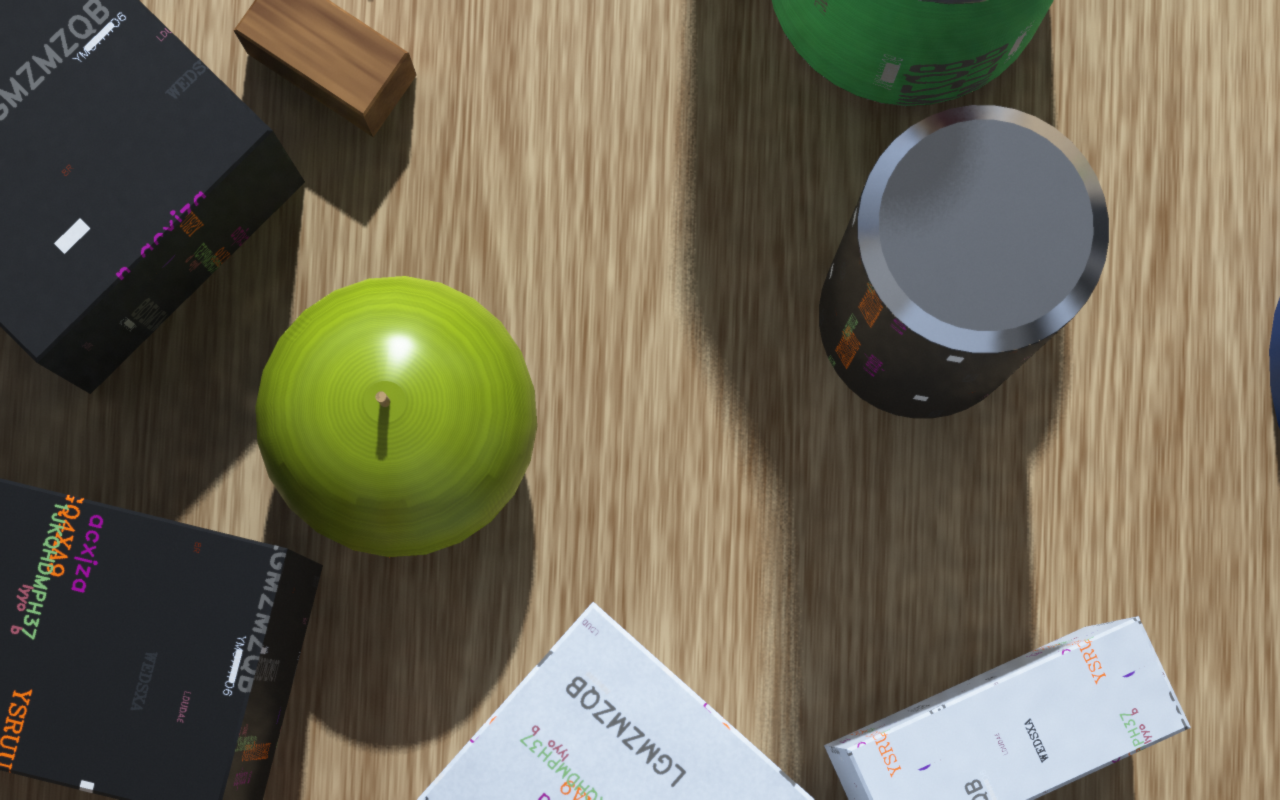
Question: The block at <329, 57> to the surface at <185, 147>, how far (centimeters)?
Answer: 5.7 centimetres

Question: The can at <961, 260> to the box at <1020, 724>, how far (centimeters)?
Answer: 11.4 centimetres

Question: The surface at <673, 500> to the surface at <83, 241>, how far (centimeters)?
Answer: 16.3 centimetres

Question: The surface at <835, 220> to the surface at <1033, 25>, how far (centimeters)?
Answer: 7.5 centimetres

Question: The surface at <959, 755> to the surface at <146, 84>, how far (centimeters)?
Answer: 24.6 centimetres

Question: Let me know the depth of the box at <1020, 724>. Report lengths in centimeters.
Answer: 60.8 centimetres

